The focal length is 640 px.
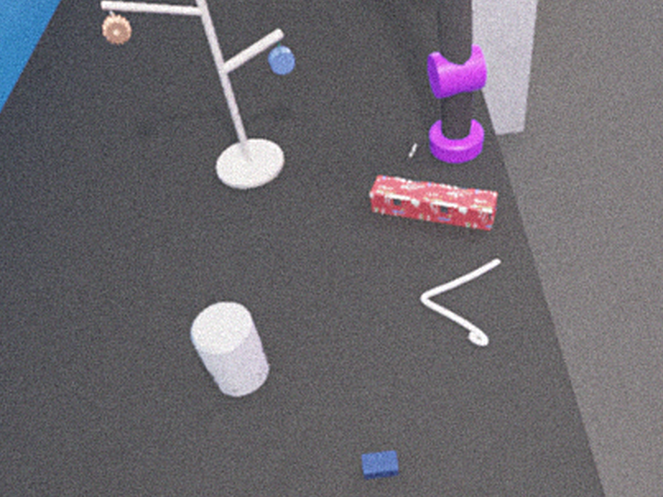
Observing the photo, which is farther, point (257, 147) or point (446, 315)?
point (257, 147)

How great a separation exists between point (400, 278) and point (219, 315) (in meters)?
0.276

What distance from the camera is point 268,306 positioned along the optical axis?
931 millimetres

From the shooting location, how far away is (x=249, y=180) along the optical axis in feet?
3.603

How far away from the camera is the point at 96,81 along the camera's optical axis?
1399mm

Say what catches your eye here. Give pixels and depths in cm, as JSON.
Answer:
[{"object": "block", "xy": [380, 464], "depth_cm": 73.8}, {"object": "box", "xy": [435, 203], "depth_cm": 96.6}, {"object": "can", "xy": [231, 348], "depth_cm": 76.3}]

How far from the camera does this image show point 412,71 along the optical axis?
1.270 metres

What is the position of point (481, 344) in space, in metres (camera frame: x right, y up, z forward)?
(0.196, -0.126, 0.837)

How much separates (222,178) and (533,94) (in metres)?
1.596

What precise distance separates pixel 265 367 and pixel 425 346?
211 mm

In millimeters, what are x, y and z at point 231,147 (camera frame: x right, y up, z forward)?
(-180, 182, 1164)

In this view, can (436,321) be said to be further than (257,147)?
No

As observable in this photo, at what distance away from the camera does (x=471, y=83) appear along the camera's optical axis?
97.1 centimetres

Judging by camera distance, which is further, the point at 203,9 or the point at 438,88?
the point at 438,88

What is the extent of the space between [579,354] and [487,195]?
840 millimetres

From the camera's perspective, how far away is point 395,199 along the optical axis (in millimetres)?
990

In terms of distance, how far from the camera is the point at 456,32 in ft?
3.027

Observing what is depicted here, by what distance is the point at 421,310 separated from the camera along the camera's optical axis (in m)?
0.890
